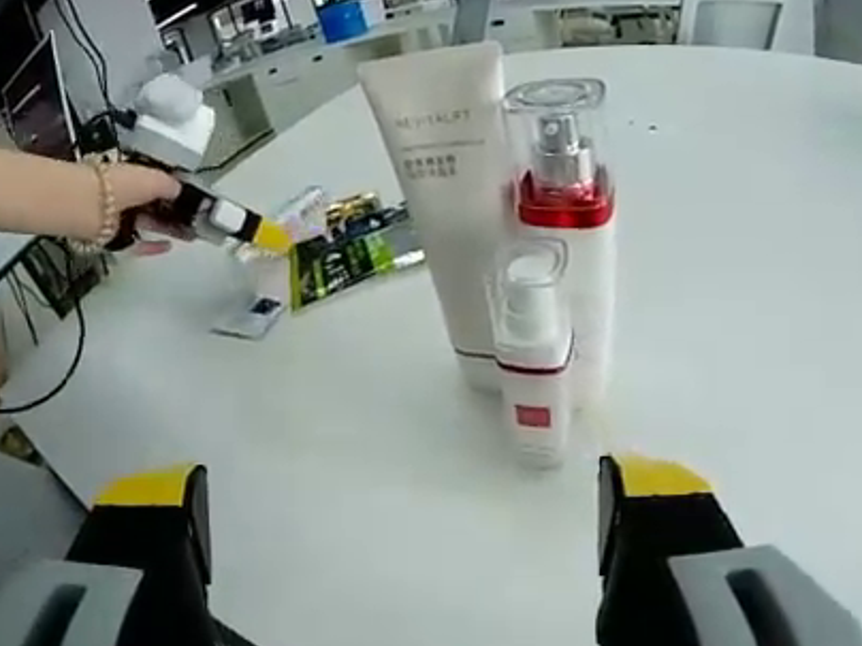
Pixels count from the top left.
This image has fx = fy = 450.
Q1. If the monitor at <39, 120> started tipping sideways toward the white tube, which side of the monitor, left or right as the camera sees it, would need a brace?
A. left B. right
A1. B

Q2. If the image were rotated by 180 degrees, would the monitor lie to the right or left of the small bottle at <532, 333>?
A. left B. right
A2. B

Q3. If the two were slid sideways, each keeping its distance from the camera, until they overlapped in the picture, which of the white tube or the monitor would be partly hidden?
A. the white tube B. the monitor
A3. B

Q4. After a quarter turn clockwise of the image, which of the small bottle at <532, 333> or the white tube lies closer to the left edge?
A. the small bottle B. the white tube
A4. A

